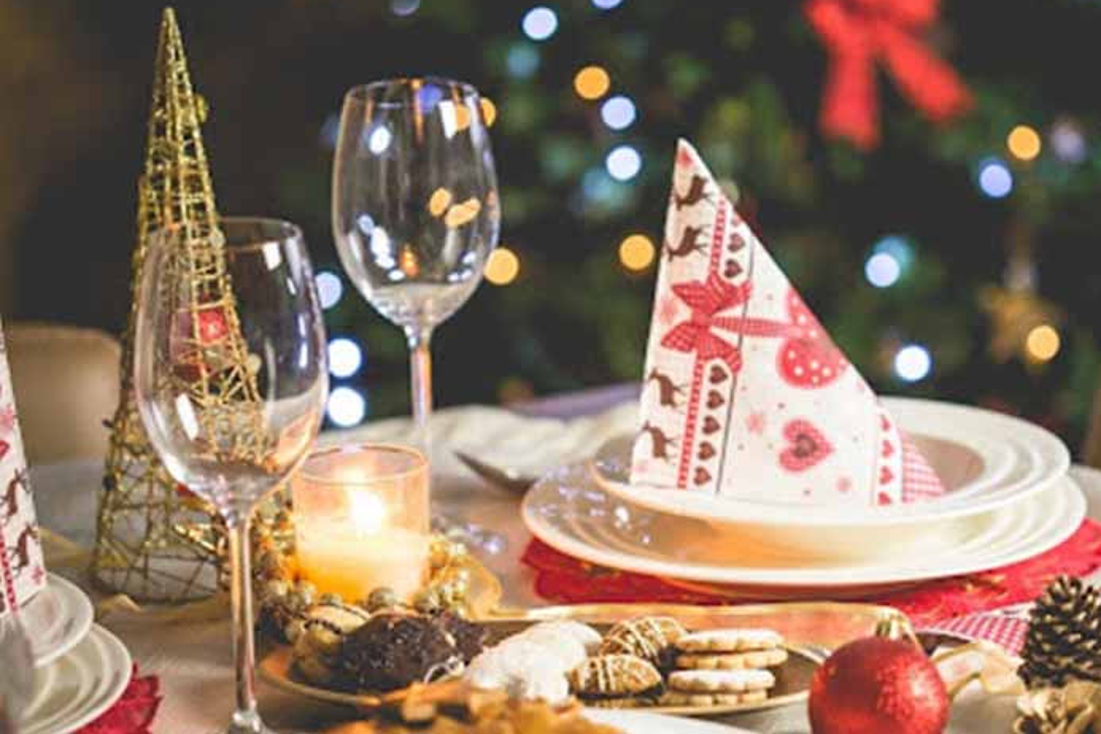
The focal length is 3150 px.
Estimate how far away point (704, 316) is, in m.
1.538
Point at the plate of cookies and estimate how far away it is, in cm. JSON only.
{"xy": [564, 658], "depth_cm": 135.4}
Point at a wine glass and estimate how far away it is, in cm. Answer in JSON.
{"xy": [415, 207], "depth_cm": 158.2}
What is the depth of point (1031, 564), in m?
1.568
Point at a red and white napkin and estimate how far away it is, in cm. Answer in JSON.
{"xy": [755, 377], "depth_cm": 153.7}
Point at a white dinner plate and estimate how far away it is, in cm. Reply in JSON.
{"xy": [779, 566], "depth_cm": 152.5}
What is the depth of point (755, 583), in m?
1.500
